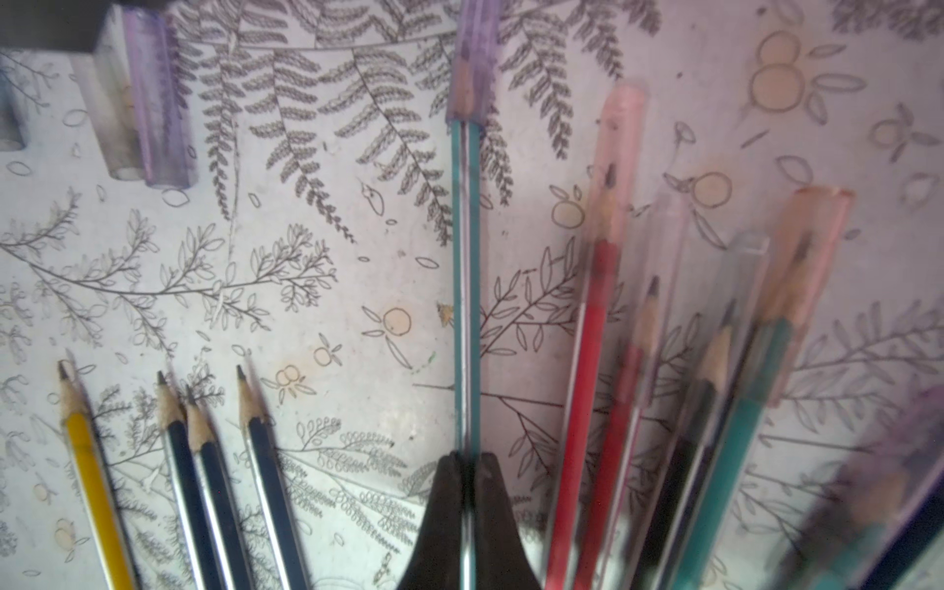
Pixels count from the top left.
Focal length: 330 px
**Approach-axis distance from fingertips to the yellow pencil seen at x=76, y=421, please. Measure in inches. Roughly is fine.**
1 inch

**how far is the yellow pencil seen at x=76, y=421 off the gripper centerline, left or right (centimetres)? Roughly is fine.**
left 14 centimetres

